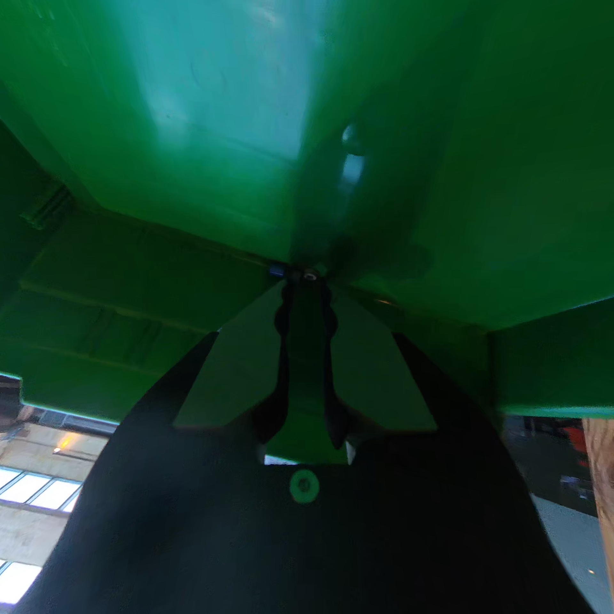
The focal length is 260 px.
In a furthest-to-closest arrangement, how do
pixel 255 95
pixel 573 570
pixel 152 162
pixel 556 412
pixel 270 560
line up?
pixel 573 570 > pixel 556 412 > pixel 152 162 > pixel 255 95 > pixel 270 560

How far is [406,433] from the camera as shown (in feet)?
0.207

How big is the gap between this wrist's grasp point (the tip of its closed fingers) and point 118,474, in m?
0.117

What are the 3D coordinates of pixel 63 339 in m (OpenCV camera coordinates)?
(-0.118, 0.016, 0.125)

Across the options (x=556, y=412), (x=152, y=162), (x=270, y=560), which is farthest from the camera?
(x=556, y=412)

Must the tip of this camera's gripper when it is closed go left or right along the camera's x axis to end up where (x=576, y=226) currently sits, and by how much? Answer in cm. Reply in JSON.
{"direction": "right", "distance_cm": 9.1}

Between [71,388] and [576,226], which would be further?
[71,388]

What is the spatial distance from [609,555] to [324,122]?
660 mm

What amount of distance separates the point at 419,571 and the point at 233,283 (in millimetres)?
134

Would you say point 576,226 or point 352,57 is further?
point 576,226

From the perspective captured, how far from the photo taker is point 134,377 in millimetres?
127

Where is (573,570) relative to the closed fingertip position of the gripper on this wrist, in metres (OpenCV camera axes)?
(2.367, 2.353, 2.135)

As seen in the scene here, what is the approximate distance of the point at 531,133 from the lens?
6.6 centimetres

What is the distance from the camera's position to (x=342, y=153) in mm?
82

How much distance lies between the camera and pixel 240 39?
0.062 meters

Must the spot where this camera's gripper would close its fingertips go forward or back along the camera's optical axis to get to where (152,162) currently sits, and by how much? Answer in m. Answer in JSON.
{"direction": "back", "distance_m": 0.050}

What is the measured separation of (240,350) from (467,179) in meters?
0.091

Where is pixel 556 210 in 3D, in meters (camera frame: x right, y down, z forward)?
(0.081, -0.031, 0.083)

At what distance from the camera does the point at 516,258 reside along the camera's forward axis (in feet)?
0.347

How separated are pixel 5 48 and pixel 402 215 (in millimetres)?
134

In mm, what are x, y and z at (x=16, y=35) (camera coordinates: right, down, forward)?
(-81, -76, 72)

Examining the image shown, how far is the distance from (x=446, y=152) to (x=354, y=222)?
0.132 feet

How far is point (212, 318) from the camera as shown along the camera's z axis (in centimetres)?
14.0

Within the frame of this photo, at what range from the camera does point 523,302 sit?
0.133 m

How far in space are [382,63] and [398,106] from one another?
1.0 centimetres

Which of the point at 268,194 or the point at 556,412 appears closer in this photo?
the point at 268,194

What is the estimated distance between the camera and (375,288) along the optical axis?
150 millimetres
